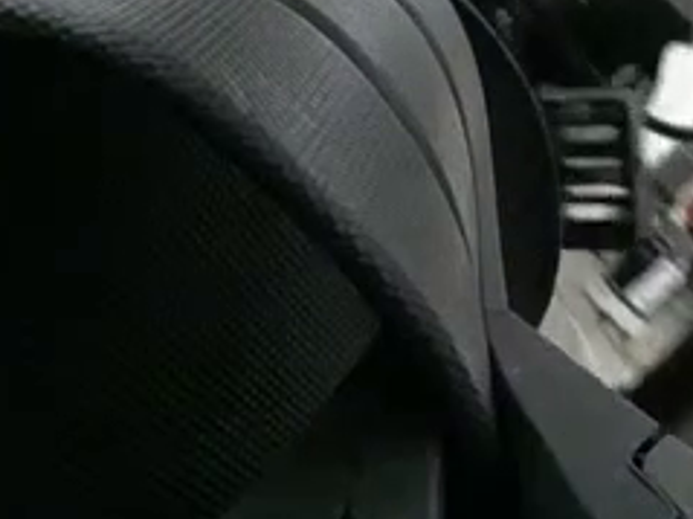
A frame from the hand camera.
- What's the depth of the spot at 97,491 in this frame? Reply in plain English.
- The depth of the spot at 97,491 is 14.3 cm.
- Does the camera see the spot at 410,488 from a shorter distance than the spot at 91,239? Return a boolean.
- true
- Determine whether the spot at 97,187 is positioned at a distance of less than 30 cm from the camera. Return a boolean.
- true
- If you measured straight from the spot at 468,421 to the spot at 97,187 with a ruler, what would you get? Reply in plain English.
- Measured point to point, the spot at 468,421 and the spot at 97,187 are 8.0 cm apart.
- How far from the camera would you say the spot at 468,421 is? Reply in plain English.
- The range from the camera to the spot at 468,421 is 8.0 cm.
- Estimate how far from the lens the spot at 546,387 is. Reply in plain English.
- From where the picture was taken, the spot at 546,387 is about 8.3 cm away.
- Estimate how far from the lens the spot at 192,360 is. Reply in plain English.
- The range from the camera to the spot at 192,360 is 14.8 cm.
- In three-dimensional space, how far apart are the spot at 192,360 and the spot at 410,488? Reply in plain English.
- The real-world distance between the spot at 192,360 and the spot at 410,488 is approximately 8.7 cm.
